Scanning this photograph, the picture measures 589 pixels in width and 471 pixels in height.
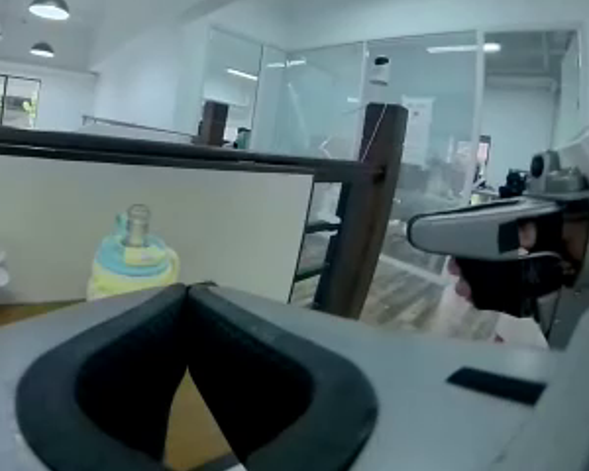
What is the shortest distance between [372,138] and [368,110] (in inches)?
4.92

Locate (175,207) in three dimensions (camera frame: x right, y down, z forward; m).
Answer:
(-0.213, -0.046, 0.518)

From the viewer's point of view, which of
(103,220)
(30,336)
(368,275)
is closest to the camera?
(30,336)

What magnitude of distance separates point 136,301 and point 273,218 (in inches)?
25.62

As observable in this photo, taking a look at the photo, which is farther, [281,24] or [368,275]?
[281,24]

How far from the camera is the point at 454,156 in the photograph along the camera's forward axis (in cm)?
303.8

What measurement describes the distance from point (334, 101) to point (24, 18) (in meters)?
5.533

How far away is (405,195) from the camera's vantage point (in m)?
3.389

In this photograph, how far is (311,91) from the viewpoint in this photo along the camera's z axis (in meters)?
3.812

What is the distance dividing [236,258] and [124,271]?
376mm

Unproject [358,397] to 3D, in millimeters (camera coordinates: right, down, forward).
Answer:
(15, 34, 66)

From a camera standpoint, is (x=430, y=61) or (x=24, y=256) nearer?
(x=24, y=256)

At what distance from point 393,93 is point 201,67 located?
219.5 centimetres

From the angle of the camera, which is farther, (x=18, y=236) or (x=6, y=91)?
(x=6, y=91)

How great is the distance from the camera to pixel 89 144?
0.383 meters

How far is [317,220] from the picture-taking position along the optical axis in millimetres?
1087

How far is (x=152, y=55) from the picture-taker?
2.913 m

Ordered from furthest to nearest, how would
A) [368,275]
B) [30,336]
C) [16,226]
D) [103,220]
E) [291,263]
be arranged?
1. [368,275]
2. [291,263]
3. [103,220]
4. [16,226]
5. [30,336]

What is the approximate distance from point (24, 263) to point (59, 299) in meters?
0.093

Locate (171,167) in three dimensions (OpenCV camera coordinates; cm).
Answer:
(-21.2, -11.4, 48.5)

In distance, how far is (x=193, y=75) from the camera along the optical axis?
2789 mm

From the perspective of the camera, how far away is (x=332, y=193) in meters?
1.219

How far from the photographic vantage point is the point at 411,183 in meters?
3.329
